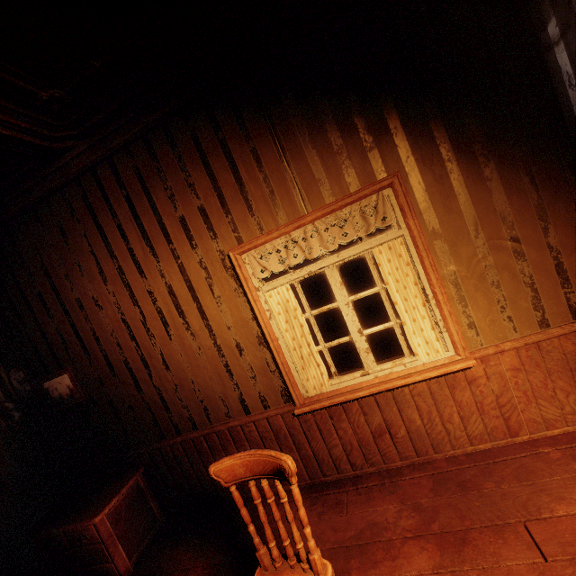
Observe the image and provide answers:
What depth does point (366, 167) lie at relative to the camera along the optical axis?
7.68 ft

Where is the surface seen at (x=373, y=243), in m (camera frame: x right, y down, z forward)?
(0.70, -0.37, 2.38)

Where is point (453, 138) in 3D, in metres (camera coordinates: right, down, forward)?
(1.25, -1.14, 2.18)

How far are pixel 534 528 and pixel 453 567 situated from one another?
569 mm

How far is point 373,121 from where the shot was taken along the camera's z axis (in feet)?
7.45

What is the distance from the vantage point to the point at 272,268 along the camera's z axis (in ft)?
8.43

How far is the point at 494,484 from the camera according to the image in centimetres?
217

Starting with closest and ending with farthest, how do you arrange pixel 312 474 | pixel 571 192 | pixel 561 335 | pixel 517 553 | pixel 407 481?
pixel 517 553 < pixel 571 192 < pixel 561 335 < pixel 407 481 < pixel 312 474

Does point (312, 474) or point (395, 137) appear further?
point (312, 474)

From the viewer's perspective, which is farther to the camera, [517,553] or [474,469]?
[474,469]

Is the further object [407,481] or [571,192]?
[407,481]

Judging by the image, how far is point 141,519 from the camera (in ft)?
10.2

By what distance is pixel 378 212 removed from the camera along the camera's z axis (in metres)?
2.32

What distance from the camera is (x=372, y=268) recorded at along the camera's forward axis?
8.15 ft

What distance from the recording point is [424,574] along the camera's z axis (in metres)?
1.82

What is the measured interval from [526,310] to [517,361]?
1.38 feet

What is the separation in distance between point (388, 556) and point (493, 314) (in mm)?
1943

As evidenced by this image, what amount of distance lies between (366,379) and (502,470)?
3.91 feet

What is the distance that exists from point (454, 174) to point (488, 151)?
10.5 inches

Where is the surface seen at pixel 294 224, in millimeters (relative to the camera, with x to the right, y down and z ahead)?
(57, -540, 2449)

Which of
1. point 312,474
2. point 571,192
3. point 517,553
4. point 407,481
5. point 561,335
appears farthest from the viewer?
point 312,474

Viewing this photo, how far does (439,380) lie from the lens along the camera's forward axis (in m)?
2.47

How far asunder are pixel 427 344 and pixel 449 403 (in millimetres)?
573
